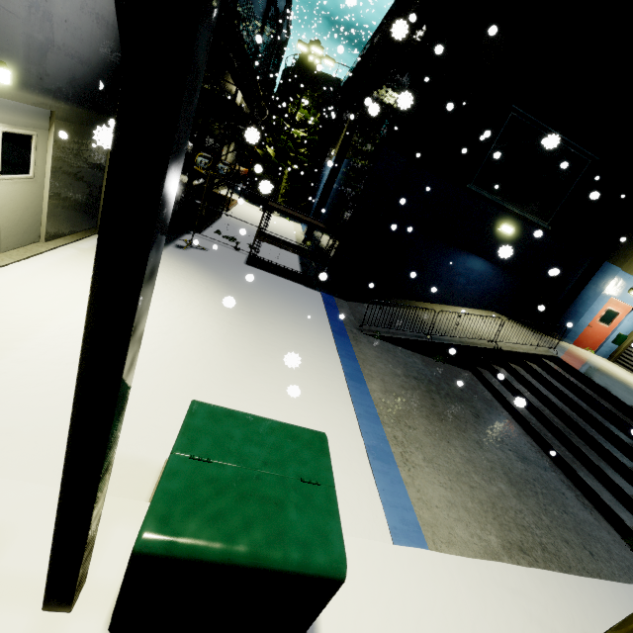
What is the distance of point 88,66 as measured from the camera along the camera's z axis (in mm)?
6016

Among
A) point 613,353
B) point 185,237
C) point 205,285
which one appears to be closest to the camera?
point 205,285

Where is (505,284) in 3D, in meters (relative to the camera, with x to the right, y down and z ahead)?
(7.75, -1.32, 12.95)

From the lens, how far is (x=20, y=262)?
5.64 meters

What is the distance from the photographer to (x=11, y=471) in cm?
283

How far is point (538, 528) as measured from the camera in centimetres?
495

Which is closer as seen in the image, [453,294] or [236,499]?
[236,499]

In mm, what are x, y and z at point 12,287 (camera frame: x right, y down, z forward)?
(-4786, -459, 4980)

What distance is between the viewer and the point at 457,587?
134 inches

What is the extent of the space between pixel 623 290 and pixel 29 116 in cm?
1944

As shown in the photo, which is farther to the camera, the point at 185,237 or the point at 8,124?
the point at 185,237

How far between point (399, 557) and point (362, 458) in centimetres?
142

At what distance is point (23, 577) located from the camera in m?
2.20

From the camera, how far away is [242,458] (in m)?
2.57

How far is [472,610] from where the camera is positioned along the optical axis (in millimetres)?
3246

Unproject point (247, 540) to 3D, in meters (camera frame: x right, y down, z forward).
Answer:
(-0.44, 1.44, 2.04)

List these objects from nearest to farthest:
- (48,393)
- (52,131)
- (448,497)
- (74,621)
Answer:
(74,621)
(48,393)
(448,497)
(52,131)

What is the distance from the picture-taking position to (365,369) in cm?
735

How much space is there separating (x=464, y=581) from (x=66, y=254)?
8547mm

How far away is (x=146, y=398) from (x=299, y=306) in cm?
558

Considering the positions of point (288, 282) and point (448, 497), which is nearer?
point (448, 497)

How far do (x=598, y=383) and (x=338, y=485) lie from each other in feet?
30.3

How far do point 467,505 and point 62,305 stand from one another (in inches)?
277
